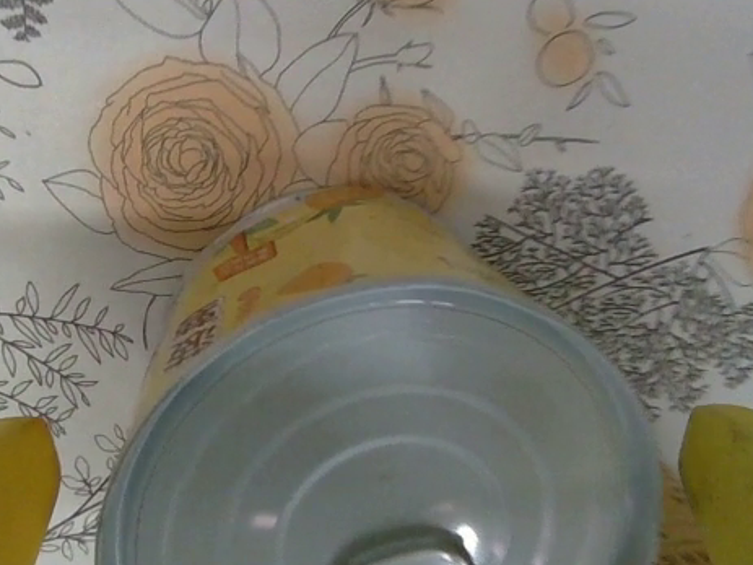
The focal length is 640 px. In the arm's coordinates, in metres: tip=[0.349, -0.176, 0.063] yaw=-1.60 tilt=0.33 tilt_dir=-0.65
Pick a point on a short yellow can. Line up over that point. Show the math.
Short yellow can: at (366, 420)
Where the gripper would land: (369, 443)
Gap right in the image ~ -0.003 m
Gap up in the image ~ 0.012 m
Image right, in the arm's axes = (cos(yaw), sin(yaw)) = (cos(-1.60), sin(-1.60)) = (-0.029, -1.000)
Image up, in the arm's axes = (-sin(yaw), cos(yaw)) = (1.000, -0.029)
Move = gap right * image right + gap up * image up = -0.003 * (-0.029, -1.000) + 0.012 * (1.000, -0.029) = (0.012, 0.003) m
Goal = tip + move = (0.349, -0.176) + (0.012, 0.003) = (0.361, -0.173) m
Length of the move = sqrt(0.012**2 + 0.003**2) = 0.012 m
Lined up to begin with (within 0.02 m)? 0.012 < 0.02, so yes
